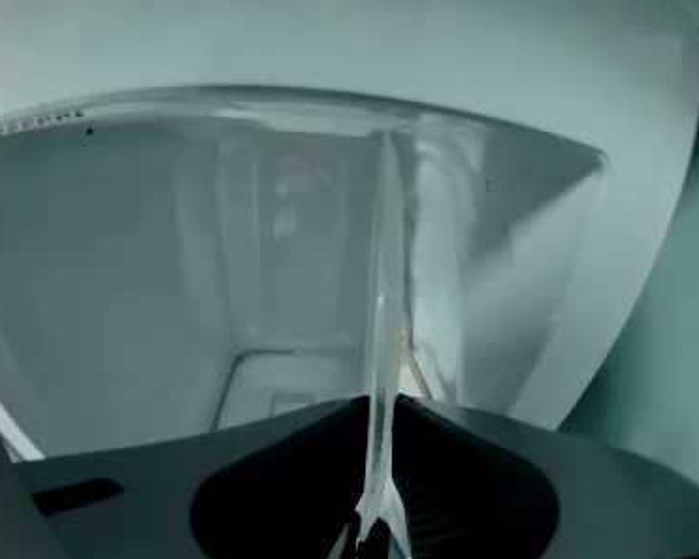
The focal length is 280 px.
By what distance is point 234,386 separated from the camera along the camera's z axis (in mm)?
296

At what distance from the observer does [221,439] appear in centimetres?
6.3

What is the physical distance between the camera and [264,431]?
0.228ft

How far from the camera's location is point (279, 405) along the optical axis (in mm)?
293

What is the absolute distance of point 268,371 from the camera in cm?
32.2
